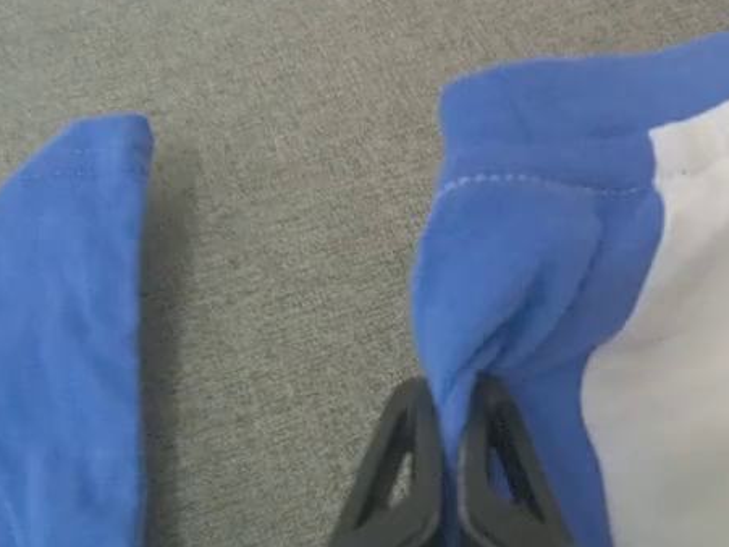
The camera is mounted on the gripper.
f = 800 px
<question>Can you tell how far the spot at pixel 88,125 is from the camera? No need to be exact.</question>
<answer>21 centimeters.</answer>
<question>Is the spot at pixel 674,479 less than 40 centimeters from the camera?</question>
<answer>Yes.</answer>
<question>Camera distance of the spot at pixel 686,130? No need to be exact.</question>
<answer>18 centimeters.</answer>
